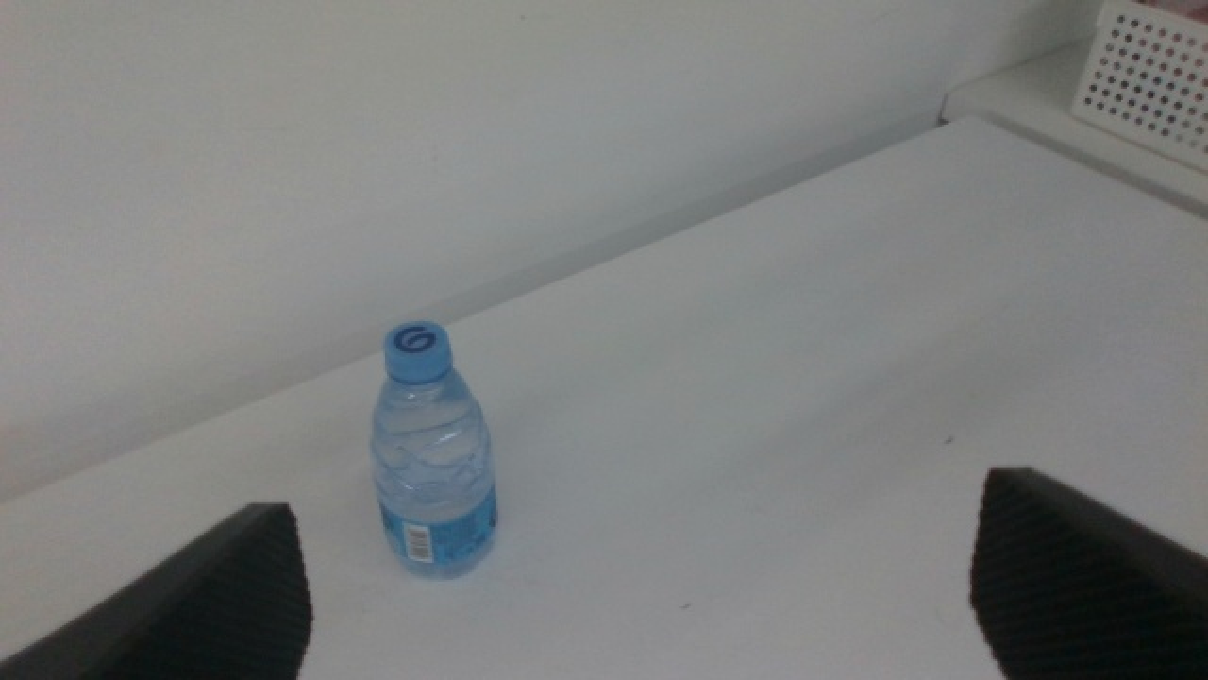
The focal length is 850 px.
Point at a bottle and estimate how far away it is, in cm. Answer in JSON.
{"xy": [435, 463], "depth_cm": 44.4}
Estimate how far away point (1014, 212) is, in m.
0.791
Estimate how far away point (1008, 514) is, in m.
0.109
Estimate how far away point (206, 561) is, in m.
0.097
